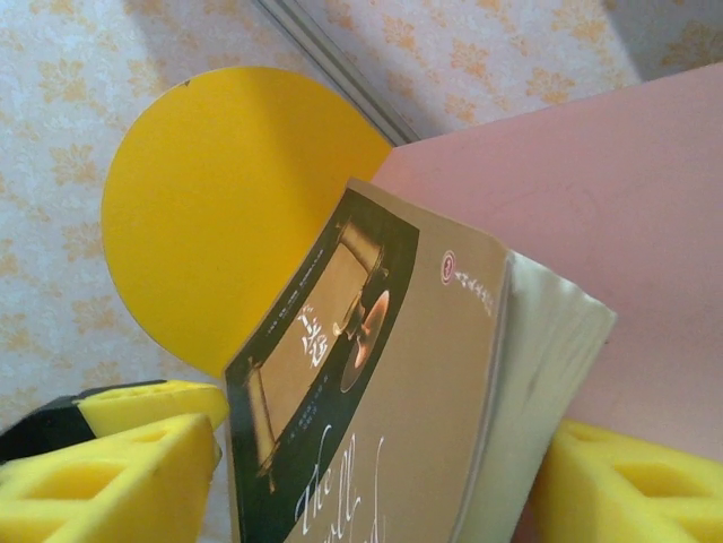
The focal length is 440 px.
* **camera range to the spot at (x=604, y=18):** 35.6 cm
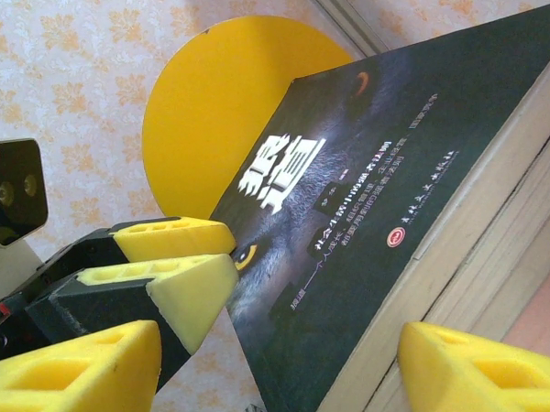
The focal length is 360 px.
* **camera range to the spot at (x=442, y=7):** 46.0 cm
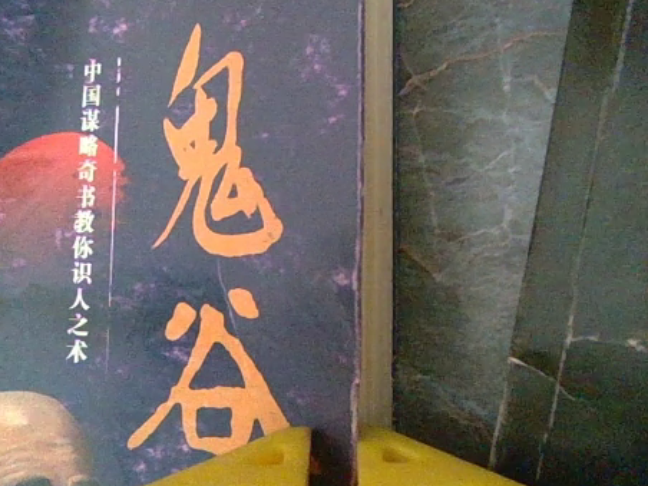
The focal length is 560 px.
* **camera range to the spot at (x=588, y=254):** 8.3 cm
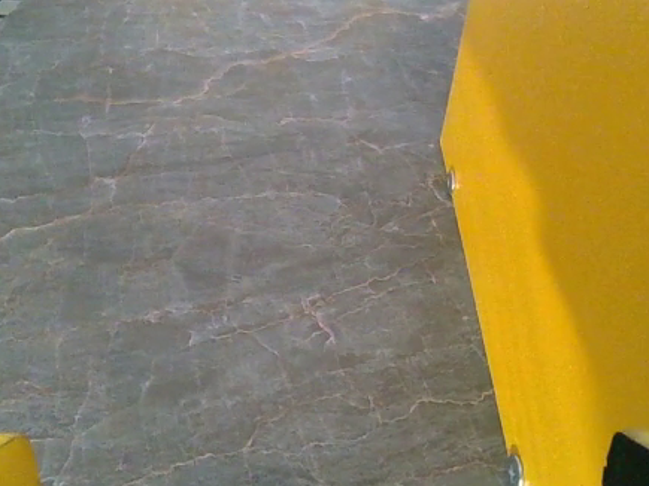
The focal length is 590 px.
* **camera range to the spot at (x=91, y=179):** 25.8 cm
